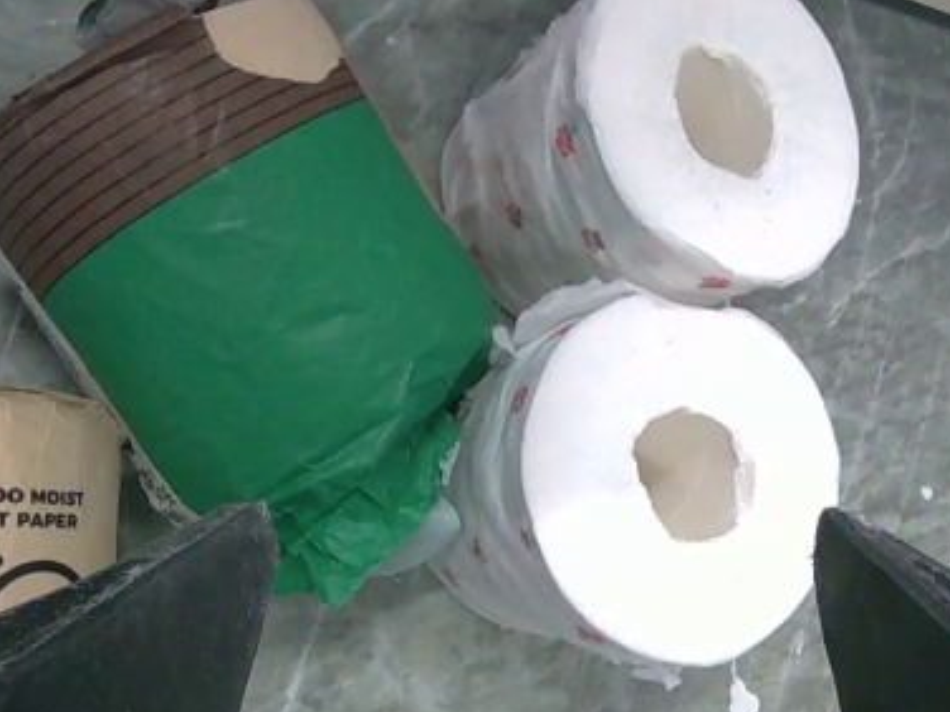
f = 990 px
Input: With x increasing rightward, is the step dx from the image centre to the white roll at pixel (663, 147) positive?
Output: yes
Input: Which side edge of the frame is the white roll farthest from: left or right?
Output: left
